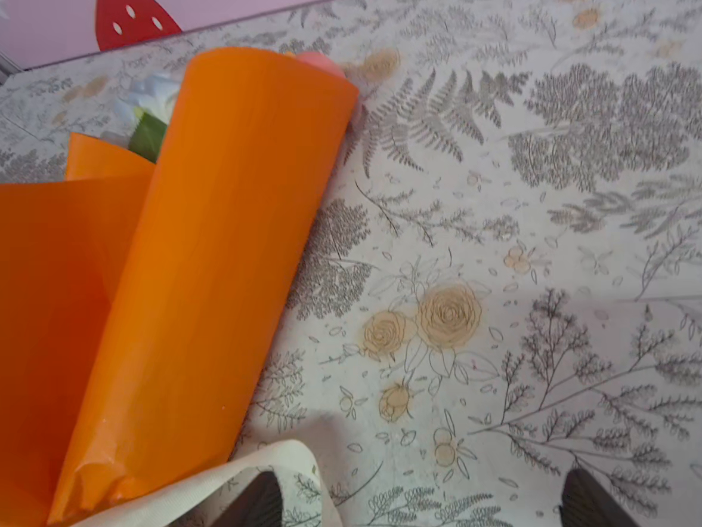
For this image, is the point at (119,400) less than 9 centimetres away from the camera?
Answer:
No.
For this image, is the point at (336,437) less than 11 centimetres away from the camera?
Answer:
No.
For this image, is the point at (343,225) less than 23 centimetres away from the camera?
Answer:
No.
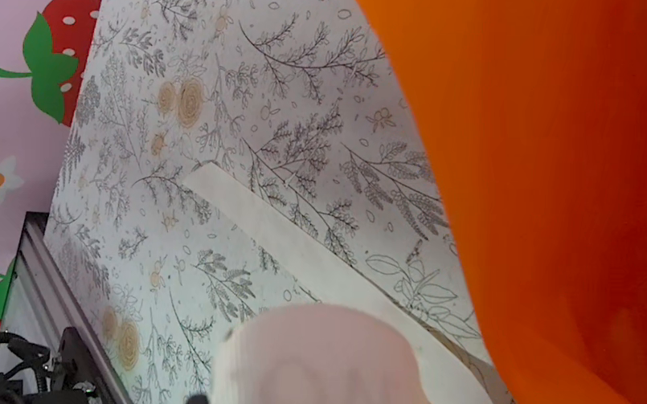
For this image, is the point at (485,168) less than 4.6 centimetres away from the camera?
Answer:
No.
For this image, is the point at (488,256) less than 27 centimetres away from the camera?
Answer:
Yes.
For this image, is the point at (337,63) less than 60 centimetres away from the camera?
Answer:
Yes.
